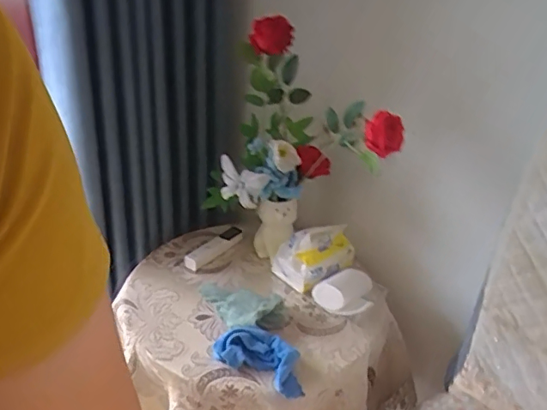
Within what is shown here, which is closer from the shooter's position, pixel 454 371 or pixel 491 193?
pixel 491 193

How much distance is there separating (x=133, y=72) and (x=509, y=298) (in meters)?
0.703

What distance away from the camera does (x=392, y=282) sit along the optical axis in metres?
1.130

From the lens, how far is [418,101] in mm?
749

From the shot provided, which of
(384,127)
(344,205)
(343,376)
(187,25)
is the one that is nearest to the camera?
(384,127)

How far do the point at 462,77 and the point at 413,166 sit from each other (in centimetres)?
34.2

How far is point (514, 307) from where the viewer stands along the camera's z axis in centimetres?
70.4

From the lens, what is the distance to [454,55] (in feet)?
1.812

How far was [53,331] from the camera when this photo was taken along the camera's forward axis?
0.799ft

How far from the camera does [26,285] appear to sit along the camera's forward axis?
23.1cm

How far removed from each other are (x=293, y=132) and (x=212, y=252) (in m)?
0.287

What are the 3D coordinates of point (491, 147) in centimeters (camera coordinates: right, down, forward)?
(28.2, -7.4, 66.4)

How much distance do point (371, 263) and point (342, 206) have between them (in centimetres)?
14.7

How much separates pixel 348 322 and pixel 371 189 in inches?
12.16

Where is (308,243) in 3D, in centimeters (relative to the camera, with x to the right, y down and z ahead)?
(6.5, 7.1, 95.3)

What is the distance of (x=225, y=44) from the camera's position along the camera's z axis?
0.993 m

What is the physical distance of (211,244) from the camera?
1.022 meters

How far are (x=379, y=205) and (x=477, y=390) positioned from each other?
16.24 inches

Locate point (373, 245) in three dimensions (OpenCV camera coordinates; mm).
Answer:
(224, 91, 1146)

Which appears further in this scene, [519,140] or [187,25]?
[187,25]

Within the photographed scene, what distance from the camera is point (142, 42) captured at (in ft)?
2.912

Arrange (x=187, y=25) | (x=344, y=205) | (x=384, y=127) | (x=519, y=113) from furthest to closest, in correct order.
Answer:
1. (x=344, y=205)
2. (x=187, y=25)
3. (x=384, y=127)
4. (x=519, y=113)

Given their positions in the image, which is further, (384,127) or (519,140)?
(384,127)
